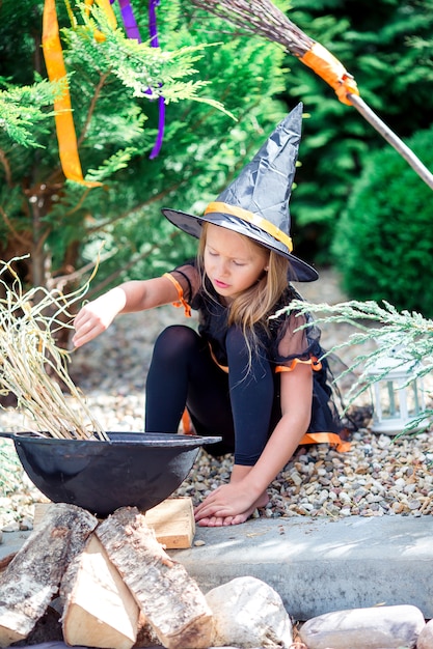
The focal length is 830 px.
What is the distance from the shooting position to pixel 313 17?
21.1 feet

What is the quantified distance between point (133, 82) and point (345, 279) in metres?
3.31

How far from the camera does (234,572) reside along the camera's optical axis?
2018 millimetres

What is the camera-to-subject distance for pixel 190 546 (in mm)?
2117

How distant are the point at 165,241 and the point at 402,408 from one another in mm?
1581

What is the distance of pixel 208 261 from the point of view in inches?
94.8

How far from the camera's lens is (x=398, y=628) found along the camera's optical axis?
6.00 feet

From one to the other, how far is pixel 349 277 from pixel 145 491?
3689 millimetres

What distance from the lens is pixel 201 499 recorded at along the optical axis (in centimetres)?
255

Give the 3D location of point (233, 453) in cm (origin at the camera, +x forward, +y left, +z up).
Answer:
(287, -6, -45)

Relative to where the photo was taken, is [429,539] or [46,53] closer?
[429,539]

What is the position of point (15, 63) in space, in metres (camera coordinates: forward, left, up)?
(3.25, 0.79, 1.02)

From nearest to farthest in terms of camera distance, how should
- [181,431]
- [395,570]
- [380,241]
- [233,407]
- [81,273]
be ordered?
[395,570] → [233,407] → [181,431] → [81,273] → [380,241]

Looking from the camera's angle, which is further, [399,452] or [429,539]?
[399,452]

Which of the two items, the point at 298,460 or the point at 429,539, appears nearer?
the point at 429,539

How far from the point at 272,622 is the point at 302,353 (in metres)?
0.82

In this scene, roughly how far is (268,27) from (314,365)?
3.36ft

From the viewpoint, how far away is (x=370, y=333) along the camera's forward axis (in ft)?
6.79

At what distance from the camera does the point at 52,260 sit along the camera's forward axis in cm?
391

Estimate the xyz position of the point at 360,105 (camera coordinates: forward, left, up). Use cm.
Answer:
(239, -41, 63)

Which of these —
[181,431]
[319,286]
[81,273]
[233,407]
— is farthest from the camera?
[319,286]

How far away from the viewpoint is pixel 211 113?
11.3 feet

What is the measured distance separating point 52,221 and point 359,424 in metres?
1.47
